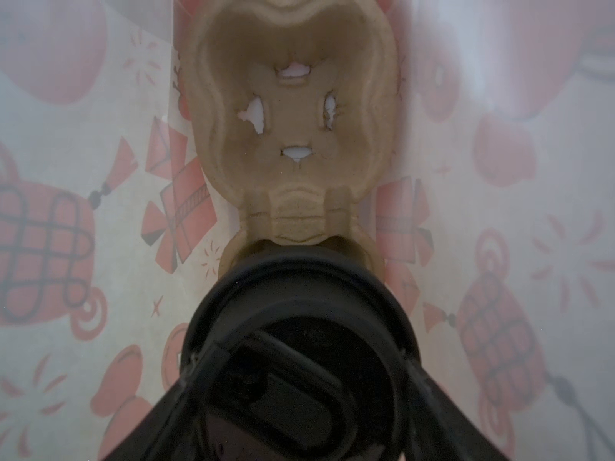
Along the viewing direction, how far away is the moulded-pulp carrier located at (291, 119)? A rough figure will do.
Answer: about 13 centimeters
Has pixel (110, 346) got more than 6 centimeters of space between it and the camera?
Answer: yes
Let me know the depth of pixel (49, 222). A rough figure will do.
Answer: about 8 centimeters
